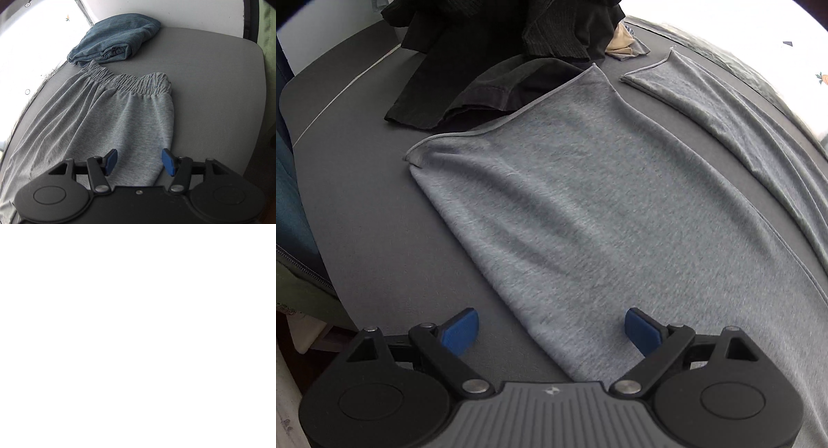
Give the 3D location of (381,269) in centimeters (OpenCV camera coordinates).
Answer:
(-13.6, 1.5, 17.4)

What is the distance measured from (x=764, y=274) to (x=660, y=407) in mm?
220

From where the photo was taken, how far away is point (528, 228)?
0.621 feet

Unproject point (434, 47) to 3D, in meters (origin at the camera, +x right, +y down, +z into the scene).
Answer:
(-0.143, -0.253, 0.220)

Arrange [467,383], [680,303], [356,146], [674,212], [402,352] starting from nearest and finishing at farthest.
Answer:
[467,383], [402,352], [680,303], [674,212], [356,146]

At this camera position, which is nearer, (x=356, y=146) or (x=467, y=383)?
(x=467, y=383)

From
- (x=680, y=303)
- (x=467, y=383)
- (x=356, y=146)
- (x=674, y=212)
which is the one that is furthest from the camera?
(x=356, y=146)

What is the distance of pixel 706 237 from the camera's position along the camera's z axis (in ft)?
0.638

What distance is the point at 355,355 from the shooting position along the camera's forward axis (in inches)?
2.72

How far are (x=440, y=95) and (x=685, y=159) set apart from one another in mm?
281

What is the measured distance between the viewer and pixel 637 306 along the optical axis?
0.560ft

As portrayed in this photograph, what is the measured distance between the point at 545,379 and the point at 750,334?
17.0 centimetres

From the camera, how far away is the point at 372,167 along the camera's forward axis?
216 millimetres

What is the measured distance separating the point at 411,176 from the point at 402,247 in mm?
74

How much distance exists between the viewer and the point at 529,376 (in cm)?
15.1

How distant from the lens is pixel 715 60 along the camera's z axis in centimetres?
37.9

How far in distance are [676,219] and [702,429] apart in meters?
0.189

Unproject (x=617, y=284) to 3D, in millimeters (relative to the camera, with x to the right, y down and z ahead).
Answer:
(47, 23, 177)

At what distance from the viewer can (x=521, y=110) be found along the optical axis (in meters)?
0.229

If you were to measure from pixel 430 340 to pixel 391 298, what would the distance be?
11.3 centimetres

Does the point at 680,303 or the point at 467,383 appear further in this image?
the point at 680,303

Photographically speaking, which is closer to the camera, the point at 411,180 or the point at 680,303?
the point at 680,303

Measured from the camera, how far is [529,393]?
58 mm
